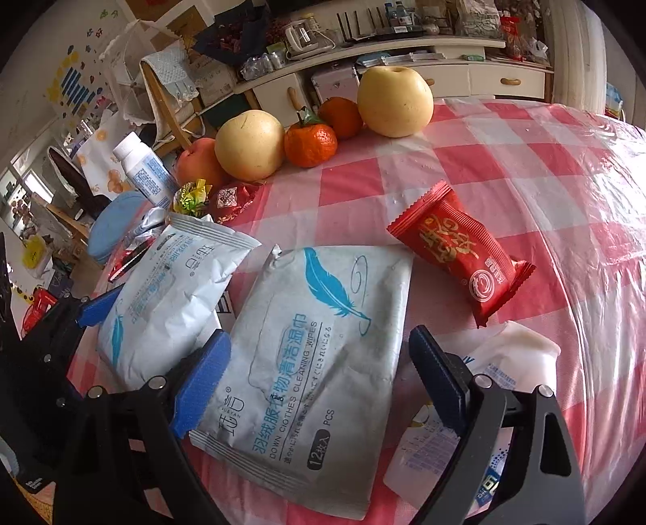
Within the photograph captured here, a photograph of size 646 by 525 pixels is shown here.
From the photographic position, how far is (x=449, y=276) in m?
0.130

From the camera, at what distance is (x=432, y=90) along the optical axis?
2.992ft

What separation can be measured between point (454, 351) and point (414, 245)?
60 mm

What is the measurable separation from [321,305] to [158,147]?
4.761ft

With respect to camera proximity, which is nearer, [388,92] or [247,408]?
[247,408]

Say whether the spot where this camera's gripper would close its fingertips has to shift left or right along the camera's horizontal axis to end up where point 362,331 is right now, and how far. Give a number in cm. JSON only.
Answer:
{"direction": "right", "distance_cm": 1.9}

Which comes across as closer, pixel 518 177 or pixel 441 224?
pixel 441 224

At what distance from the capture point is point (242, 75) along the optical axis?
1.009m

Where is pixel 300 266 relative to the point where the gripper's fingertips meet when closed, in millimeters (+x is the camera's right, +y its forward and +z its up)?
(-12, 7, 35)

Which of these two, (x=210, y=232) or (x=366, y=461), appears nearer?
(x=366, y=461)

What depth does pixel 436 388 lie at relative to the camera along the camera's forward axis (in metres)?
0.078

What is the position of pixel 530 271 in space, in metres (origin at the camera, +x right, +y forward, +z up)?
(0.119, 0.101, -0.004)

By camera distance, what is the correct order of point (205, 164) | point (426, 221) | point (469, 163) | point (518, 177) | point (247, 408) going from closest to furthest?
point (247, 408)
point (426, 221)
point (518, 177)
point (469, 163)
point (205, 164)

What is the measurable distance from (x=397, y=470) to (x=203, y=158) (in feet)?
1.035

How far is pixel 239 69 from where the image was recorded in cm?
99.7

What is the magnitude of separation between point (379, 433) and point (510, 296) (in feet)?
0.301

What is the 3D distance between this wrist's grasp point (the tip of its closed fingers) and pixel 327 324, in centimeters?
1.7

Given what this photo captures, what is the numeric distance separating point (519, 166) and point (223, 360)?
262 millimetres

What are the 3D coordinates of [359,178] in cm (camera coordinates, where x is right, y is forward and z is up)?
(3.5, 20.8, 7.5)

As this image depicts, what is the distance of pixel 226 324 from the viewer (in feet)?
0.525

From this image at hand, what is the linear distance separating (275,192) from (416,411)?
22.0cm

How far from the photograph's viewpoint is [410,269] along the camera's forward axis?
0.404ft

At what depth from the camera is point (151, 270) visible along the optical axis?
0.466 feet

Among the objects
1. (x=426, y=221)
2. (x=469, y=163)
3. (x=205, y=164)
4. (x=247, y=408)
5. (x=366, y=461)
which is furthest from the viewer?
(x=205, y=164)

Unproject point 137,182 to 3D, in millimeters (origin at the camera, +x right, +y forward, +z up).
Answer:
(-234, 243, 104)

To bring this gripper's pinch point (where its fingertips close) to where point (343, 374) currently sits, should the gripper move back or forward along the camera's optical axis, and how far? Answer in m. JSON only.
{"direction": "back", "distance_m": 0.030}

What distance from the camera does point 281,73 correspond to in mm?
939
